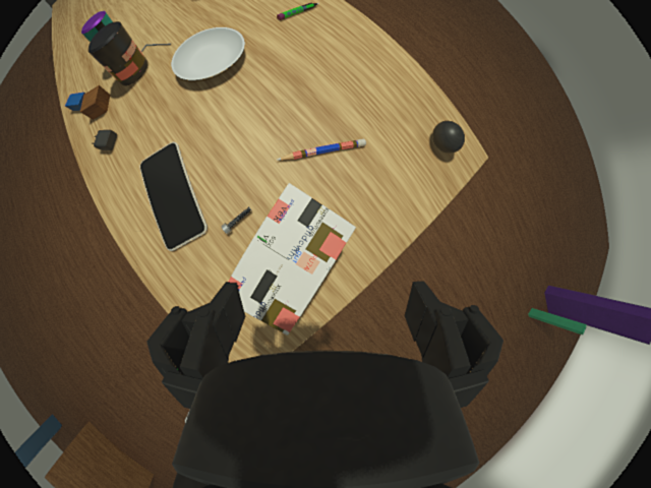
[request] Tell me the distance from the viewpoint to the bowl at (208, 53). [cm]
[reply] approx. 26.4 cm
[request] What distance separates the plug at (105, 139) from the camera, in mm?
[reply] approx. 223 mm
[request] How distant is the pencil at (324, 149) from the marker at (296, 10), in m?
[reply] approx. 0.311 m
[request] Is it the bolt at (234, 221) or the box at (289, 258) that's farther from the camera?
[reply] the bolt
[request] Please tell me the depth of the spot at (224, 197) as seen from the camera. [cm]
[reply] approx. 29.4 cm
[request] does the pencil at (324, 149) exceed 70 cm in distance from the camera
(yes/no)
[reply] no
